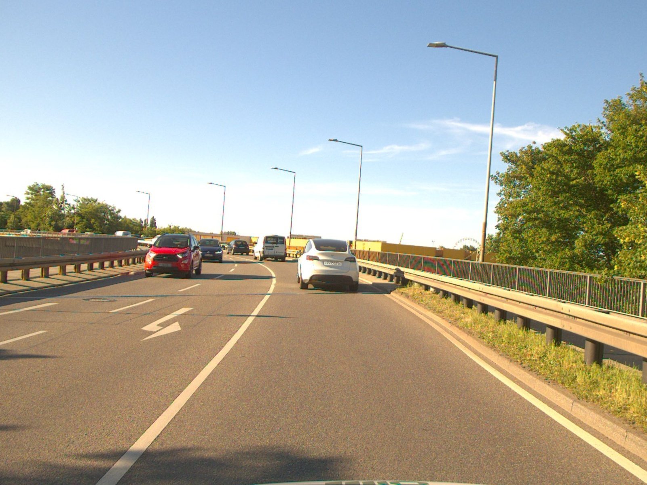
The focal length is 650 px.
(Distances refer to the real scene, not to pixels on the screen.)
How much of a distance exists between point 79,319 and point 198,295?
614 centimetres

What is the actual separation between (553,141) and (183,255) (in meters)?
14.2

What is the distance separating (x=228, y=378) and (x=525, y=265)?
1678 centimetres

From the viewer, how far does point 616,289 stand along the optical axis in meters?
13.3

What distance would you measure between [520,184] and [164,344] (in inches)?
747

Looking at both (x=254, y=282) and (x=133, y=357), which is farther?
(x=254, y=282)

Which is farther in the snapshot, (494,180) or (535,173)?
(494,180)

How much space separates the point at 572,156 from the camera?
21.1 m

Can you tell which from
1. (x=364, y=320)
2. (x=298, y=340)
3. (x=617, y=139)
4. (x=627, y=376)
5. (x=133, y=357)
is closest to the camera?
(x=627, y=376)

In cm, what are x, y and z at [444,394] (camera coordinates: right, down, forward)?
(125, 150, 674)

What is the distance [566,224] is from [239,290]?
1142 centimetres

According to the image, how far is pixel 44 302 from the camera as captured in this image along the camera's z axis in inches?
596

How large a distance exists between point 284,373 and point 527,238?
17.6 metres

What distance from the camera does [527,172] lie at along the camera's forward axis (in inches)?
944

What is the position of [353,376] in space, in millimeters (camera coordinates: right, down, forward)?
(343, 1476, 7510)

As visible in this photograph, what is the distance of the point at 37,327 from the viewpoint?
36.8 ft

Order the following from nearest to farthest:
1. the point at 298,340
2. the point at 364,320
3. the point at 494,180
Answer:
the point at 298,340 < the point at 364,320 < the point at 494,180

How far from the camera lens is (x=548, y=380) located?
6.95 meters

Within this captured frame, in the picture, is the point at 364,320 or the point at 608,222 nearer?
the point at 364,320

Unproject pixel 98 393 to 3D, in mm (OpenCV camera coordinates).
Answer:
(-2233, 1434, 6567)

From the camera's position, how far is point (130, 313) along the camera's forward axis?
13.5m

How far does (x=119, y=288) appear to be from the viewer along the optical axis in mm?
19492

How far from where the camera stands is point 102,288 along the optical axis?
19.4 meters
